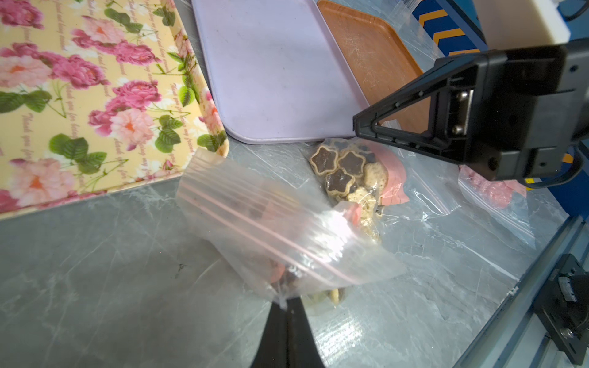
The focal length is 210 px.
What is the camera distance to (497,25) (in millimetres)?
145

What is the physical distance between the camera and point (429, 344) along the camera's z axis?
195 mm

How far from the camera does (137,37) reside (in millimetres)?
208

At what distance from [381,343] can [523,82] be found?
0.204 m

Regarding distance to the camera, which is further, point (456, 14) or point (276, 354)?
point (456, 14)

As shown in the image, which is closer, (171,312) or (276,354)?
(276,354)

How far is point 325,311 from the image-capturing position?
0.170 m

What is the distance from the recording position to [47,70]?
160 mm

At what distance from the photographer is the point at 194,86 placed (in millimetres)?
207

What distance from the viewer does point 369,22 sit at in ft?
1.493

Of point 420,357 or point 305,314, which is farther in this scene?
point 420,357

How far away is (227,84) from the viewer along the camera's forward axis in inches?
8.98

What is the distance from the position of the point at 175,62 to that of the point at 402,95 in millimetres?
218

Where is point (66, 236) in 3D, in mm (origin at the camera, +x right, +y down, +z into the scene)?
(-140, 33, 130)

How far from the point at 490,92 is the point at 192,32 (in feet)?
0.961

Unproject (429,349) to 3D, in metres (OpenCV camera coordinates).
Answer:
(0.132, 0.148, 0.192)

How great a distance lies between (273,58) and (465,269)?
35.2cm
